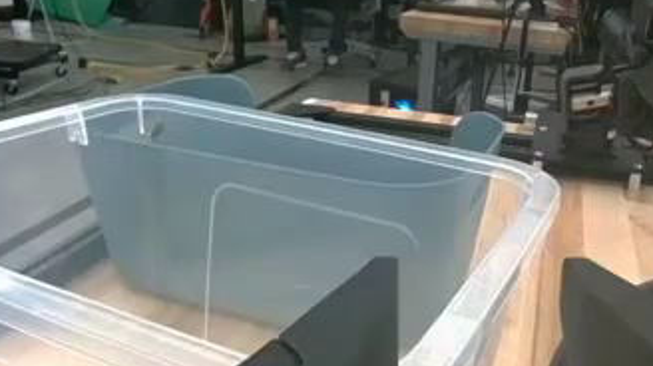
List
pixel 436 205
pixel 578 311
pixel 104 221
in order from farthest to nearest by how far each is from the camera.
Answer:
pixel 104 221, pixel 436 205, pixel 578 311

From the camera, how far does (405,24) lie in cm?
204.4

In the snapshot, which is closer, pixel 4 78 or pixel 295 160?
pixel 295 160

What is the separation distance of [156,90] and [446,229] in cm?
21.5

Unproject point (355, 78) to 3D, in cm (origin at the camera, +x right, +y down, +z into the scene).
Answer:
(21.1, -71.3, 442.7)

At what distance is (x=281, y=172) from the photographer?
1.168 ft

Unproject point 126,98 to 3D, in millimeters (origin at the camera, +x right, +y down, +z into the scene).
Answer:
(-111, -48, 385)

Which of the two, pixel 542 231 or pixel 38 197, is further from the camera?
pixel 38 197

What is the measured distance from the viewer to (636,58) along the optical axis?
0.469 meters

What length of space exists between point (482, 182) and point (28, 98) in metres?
3.951

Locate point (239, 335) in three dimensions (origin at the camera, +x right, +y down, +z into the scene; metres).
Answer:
(-0.050, 0.092, 0.401)

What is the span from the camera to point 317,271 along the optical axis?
0.358m

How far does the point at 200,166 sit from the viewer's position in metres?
0.381

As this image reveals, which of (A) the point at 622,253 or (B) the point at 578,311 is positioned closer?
(B) the point at 578,311

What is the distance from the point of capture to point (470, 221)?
0.974 feet

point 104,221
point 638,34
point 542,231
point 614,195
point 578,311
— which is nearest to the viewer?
point 578,311

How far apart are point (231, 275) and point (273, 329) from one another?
0.040m

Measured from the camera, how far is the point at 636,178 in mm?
658

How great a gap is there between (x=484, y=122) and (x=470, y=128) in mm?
15

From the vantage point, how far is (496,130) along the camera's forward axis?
1.504 ft

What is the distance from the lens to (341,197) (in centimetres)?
33.8

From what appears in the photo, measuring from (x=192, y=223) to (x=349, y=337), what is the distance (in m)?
0.332
